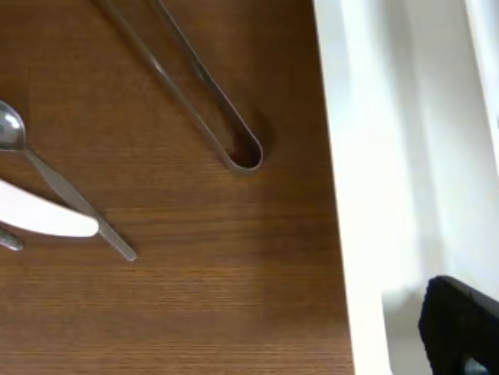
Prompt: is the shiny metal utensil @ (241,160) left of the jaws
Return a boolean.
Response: False

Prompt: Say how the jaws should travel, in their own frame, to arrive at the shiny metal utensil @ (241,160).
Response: Right by 25mm, down by 72mm and forward by 192mm

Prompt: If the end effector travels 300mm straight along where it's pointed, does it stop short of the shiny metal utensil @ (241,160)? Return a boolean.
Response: False

